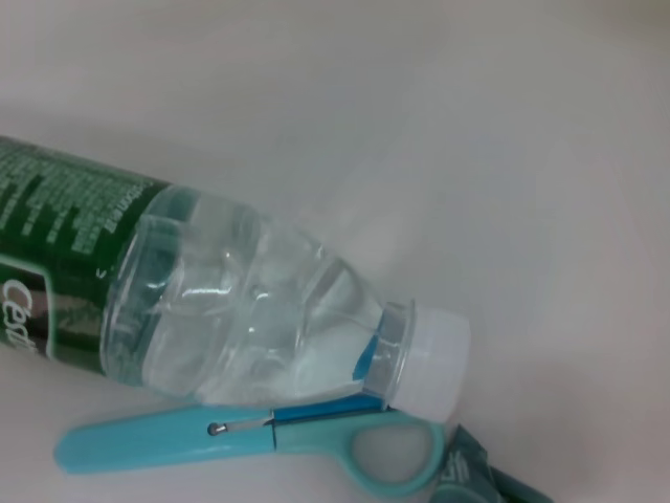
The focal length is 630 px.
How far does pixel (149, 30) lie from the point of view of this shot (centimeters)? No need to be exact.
Depth: 25 centimeters.

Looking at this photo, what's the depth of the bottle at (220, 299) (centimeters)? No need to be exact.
Estimated at 17 centimeters.

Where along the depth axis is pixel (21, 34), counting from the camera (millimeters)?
That's 249 millimeters.

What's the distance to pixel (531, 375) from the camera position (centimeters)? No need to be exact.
The depth is 22 centimeters.

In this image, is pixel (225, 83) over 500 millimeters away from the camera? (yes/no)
no

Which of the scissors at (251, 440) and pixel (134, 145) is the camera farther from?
Pixel (134, 145), I'd say.

